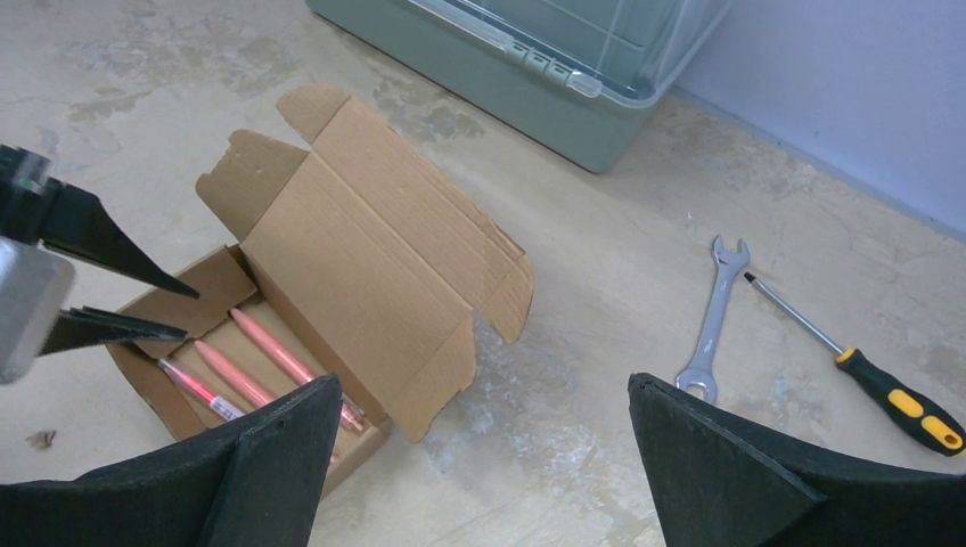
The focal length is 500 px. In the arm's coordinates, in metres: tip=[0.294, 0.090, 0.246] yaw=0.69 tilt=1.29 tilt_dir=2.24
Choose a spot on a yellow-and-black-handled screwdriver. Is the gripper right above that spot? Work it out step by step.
Yellow-and-black-handled screwdriver: at (917, 415)
Going straight down, the gripper lands at: (464, 465)
Gap right in the picture ≈ 0.346 m
Gap up in the picture ≈ 0.035 m
Picture right, in the arm's axes = (cos(yaw), sin(yaw)) = (cos(0.69), sin(0.69)) = (0.771, 0.637)
Picture up, in the arm's axes = (-sin(yaw), cos(yaw)) = (-0.637, 0.771)
Move = gap right * picture right + gap up * picture up = 0.346 * (0.771, 0.637) + 0.035 * (-0.637, 0.771) = (0.244, 0.247) m
New position = tip + move = (0.294, 0.090) + (0.244, 0.247) = (0.538, 0.337) m
Length of the move = sqrt(0.244^2 + 0.247^2) = 0.347 m
Lined up (within 0.02 m)? 0.347 >= 0.02, so no
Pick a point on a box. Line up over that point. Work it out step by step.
Box: at (370, 259)
Going straight down, the gripper lands at: (464, 465)
Gap right in the picture ≈ -0.067 m
Gap up in the picture ≈ 0.118 m
Picture right, in the arm's axes = (cos(yaw), sin(yaw)) = (cos(0.69), sin(0.69)) = (0.771, 0.637)
Picture up, in the arm's axes = (-sin(yaw), cos(yaw)) = (-0.637, 0.771)
Move = gap right * picture right + gap up * picture up = -0.067 * (0.771, 0.637) + 0.118 * (-0.637, 0.771) = (-0.127, 0.048) m
New position = tip + move = (0.294, 0.090) + (-0.127, 0.048) = (0.167, 0.138) m
Length of the move = sqrt((-0.127)^2 + 0.048^2) = 0.136 m
Lined up already (within 0.02 m)? 0.136 >= 0.02, so no
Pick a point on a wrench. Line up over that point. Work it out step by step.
Wrench: at (733, 261)
Going straight down, the gripper lands at: (464, 465)
Gap right in the picture ≈ 0.240 m
Gap up in the picture ≈ 0.176 m
Picture right, in the arm's axes = (cos(yaw), sin(yaw)) = (cos(0.69), sin(0.69)) = (0.771, 0.637)
Picture up, in the arm's axes = (-sin(yaw), cos(yaw)) = (-0.637, 0.771)
Move = gap right * picture right + gap up * picture up = 0.240 * (0.771, 0.637) + 0.176 * (-0.637, 0.771) = (0.073, 0.289) m
New position = tip + move = (0.294, 0.090) + (0.073, 0.289) = (0.367, 0.379) m
Length of the move = sqrt(0.073^2 + 0.289^2) = 0.298 m
Lined up already (within 0.02 m)? 0.298 >= 0.02, so no
